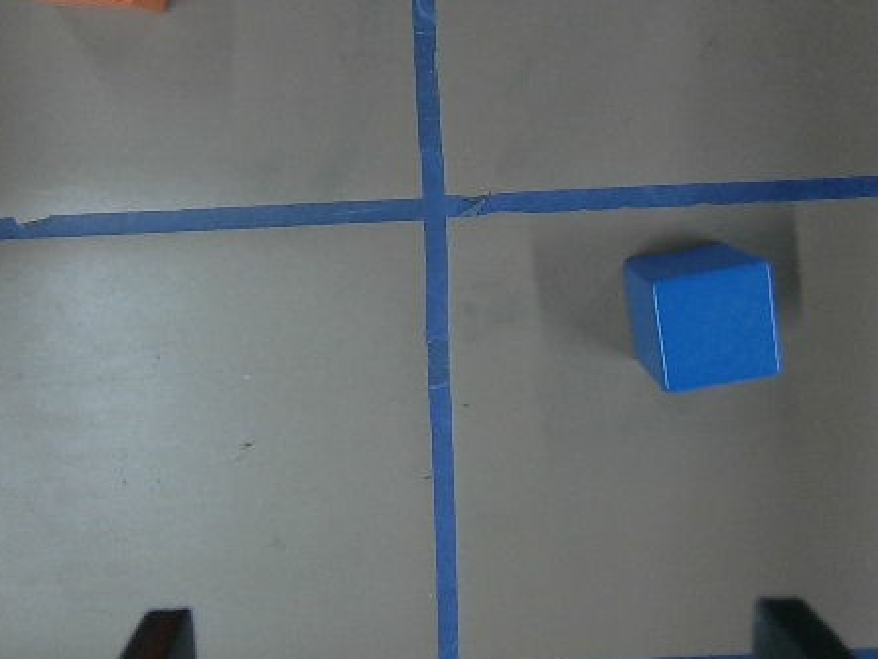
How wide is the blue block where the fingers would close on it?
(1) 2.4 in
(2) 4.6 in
(1)
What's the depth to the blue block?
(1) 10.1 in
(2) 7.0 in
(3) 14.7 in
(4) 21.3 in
(3)
